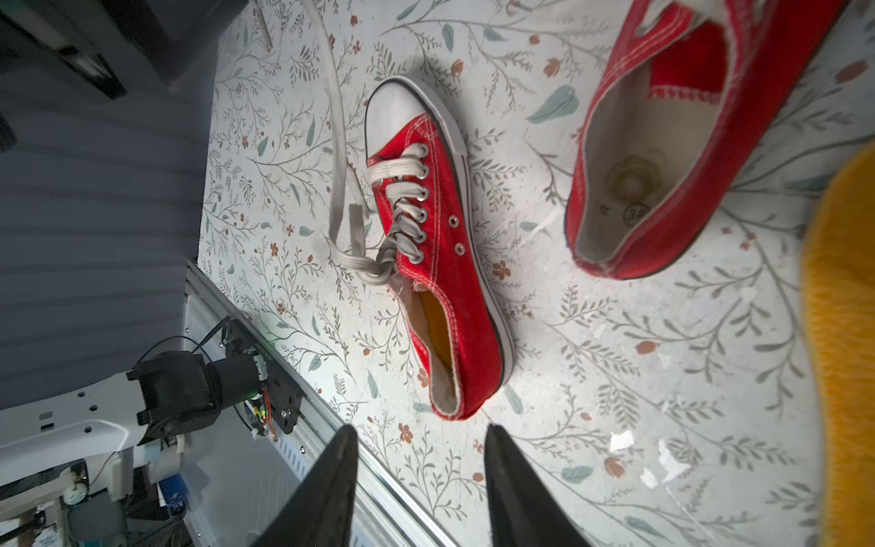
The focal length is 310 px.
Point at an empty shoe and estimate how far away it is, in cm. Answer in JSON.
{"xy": [662, 143], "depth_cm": 17.3}
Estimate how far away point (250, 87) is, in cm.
44.0
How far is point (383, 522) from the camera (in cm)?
33.6
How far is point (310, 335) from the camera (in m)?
0.391
